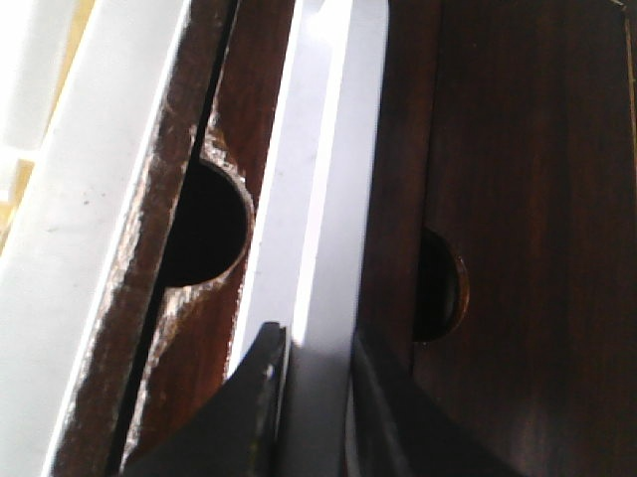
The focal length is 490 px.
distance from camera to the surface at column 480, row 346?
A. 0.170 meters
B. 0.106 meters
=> A
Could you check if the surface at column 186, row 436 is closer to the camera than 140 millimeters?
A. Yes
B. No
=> A
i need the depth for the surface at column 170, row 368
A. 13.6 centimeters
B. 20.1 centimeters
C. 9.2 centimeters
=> A
